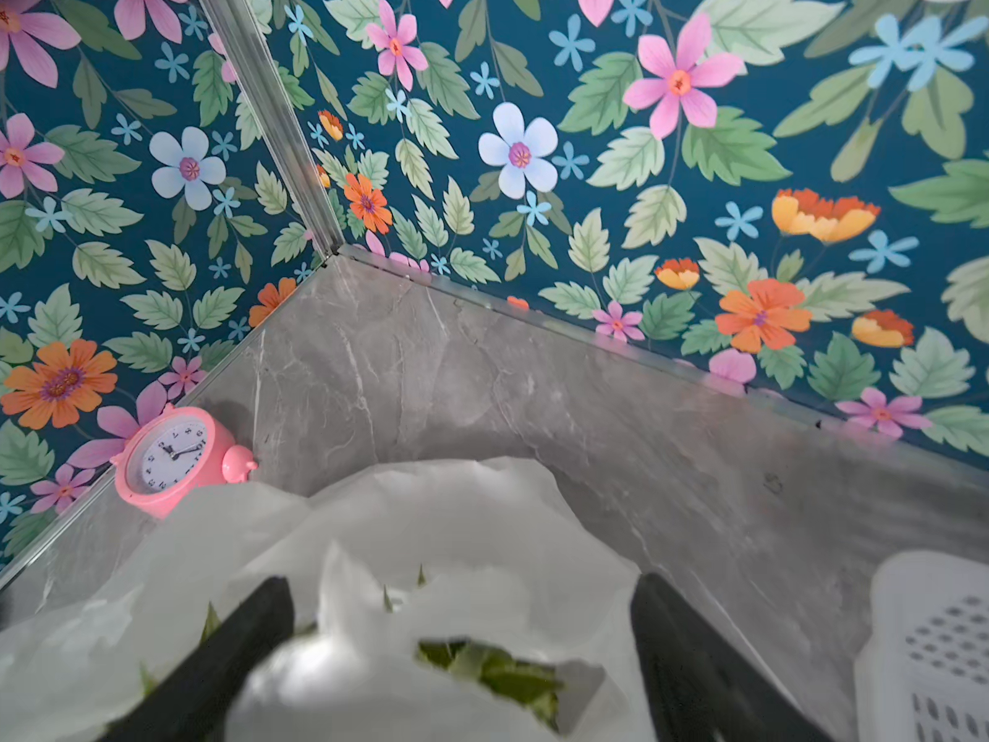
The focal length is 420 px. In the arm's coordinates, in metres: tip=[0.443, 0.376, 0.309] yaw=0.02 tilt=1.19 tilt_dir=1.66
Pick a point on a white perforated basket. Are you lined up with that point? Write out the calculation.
White perforated basket: at (939, 666)
Going straight down, the gripper lands at: (508, 708)
Offset right in the picture: about 0.276 m
Offset up in the picture: about 0.017 m
Picture right, in the arm's axes = (cos(yaw), sin(yaw)) = (cos(0.02), sin(0.02)) = (1.000, 0.020)
Picture up, in the arm's axes = (-sin(yaw), cos(yaw)) = (-0.020, 1.000)
Move = offset right * picture right + offset up * picture up = 0.276 * (1.000, 0.020) + 0.017 * (-0.020, 1.000) = (0.276, 0.023) m
Goal = tip + move = (0.443, 0.376) + (0.276, 0.023) = (0.719, 0.399) m
Length of the move = sqrt(0.276^2 + 0.023^2) = 0.277 m
Lined up (within 0.02 m)? 0.277 >= 0.02, so no
